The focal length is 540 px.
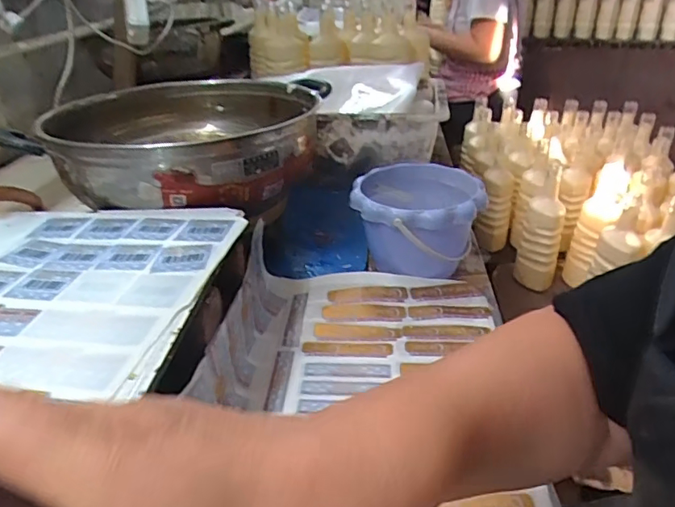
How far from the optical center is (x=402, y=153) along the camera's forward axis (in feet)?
2.833

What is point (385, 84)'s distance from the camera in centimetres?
105.9

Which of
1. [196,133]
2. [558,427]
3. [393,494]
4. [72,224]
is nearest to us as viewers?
[393,494]

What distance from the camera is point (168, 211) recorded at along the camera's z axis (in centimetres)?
54.8

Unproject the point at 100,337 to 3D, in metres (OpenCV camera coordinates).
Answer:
(-0.167, 0.059, 0.379)

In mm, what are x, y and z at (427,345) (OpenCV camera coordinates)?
(93, 96, 555)

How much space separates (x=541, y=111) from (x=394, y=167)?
101.9 centimetres

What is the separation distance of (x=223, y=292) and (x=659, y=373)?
1.099ft

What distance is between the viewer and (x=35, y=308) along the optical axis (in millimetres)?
414

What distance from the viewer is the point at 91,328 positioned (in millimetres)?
387

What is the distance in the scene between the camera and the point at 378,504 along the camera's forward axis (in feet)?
0.570

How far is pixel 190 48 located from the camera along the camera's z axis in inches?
48.12

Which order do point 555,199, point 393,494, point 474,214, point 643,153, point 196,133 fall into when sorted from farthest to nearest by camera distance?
point 643,153 > point 555,199 > point 196,133 > point 474,214 > point 393,494

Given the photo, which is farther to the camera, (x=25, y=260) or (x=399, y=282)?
(x=399, y=282)

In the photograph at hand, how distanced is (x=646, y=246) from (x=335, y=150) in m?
0.559

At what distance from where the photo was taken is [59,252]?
48.9 cm

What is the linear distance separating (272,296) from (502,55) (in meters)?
1.810

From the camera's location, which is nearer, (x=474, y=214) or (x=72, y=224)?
(x=72, y=224)

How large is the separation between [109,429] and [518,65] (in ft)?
7.608

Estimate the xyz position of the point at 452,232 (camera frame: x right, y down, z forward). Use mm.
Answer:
(128, -23, 595)

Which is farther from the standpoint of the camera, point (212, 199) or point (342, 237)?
point (342, 237)

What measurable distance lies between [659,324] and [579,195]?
1.085 m

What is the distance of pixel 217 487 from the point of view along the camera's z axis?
0.158 m
